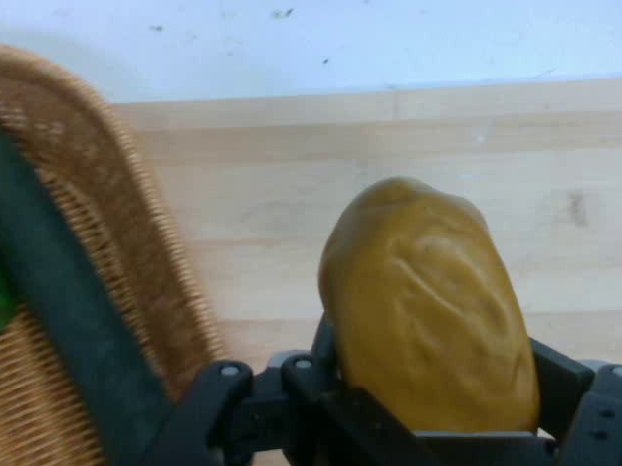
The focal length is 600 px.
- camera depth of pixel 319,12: 39.2 cm
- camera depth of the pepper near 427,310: 12.9 cm
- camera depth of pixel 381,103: 37.8 cm
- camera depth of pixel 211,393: 12.0 cm
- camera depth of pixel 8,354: 32.8 cm
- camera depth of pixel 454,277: 13.3 cm
